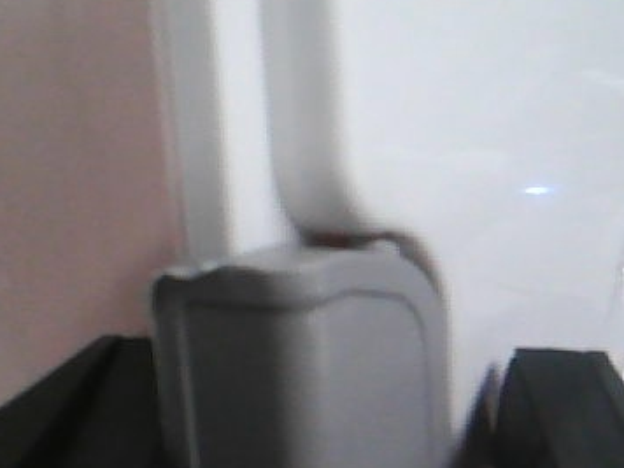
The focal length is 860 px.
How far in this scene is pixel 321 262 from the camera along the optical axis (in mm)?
90

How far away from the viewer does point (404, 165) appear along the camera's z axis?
10.9 cm

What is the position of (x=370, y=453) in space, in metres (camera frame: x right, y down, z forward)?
(0.006, 0.024, 0.095)

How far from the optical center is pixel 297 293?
0.09 meters

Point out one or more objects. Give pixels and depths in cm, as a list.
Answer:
- grey latch (305, 430): 8.8 cm
- glossy lid (496, 63): 12.5 cm

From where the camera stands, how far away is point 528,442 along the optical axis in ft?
0.32

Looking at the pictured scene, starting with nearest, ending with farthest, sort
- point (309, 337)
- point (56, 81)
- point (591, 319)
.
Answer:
point (309, 337), point (56, 81), point (591, 319)

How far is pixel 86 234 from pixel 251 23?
38 millimetres

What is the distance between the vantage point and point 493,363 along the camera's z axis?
12.6 centimetres

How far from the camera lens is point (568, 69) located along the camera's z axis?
0.14 metres

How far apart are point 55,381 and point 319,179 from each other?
0.122 ft

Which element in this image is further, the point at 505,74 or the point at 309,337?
the point at 505,74

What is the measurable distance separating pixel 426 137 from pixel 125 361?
47 millimetres

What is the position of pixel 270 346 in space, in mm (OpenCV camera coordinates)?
(-4, 11, 86)

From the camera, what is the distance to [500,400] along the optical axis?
0.11 metres

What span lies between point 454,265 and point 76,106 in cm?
5.4

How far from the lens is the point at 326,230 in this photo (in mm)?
105

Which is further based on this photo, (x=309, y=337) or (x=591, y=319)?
(x=591, y=319)
